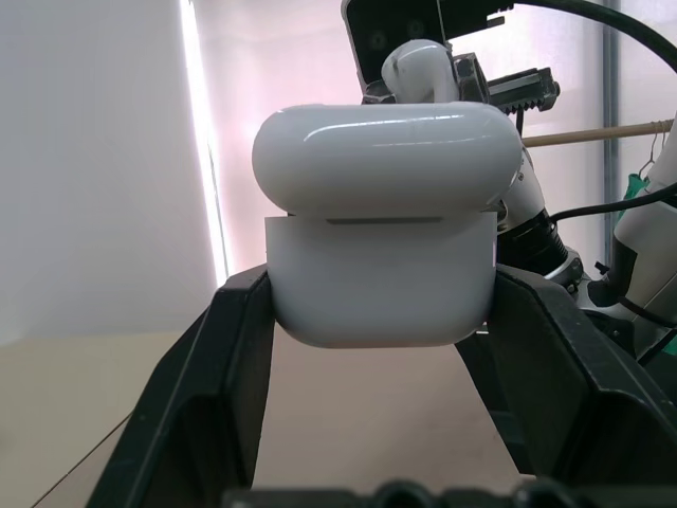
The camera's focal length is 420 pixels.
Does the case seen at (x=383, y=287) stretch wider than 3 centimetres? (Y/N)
Y.

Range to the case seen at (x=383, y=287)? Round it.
9 centimetres.

